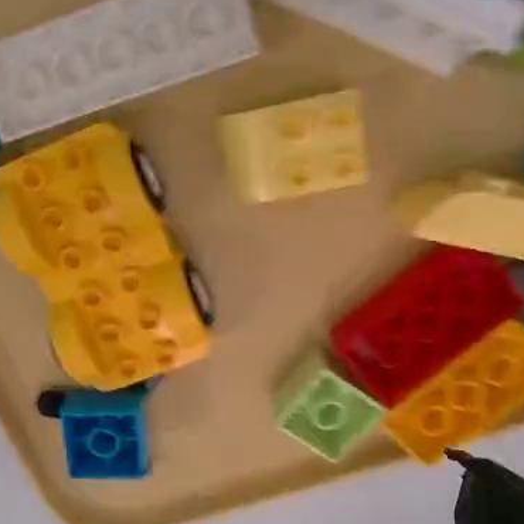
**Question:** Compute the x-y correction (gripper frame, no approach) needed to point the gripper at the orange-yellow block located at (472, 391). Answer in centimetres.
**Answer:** 11.0 centimetres to the right; 5.6 centimetres down

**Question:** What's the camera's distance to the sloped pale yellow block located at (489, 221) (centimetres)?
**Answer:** 18.2 centimetres

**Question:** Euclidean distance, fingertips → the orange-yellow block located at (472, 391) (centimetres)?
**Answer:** 16.1 centimetres

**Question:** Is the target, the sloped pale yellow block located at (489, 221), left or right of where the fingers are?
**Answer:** right

